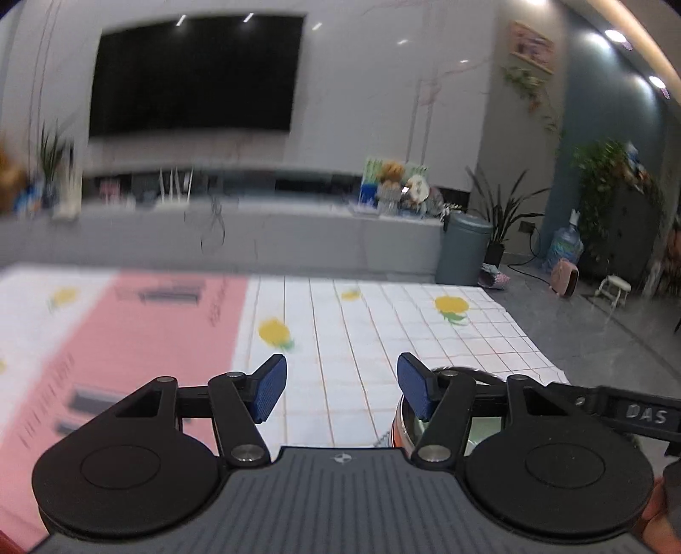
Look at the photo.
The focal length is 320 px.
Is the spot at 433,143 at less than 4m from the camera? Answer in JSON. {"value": true}
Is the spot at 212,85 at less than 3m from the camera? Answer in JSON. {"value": true}
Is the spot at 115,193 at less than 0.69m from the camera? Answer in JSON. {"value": false}
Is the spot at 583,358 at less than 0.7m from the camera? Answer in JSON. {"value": false}
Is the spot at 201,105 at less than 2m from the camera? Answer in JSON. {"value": true}
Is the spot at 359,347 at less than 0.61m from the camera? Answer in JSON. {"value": true}
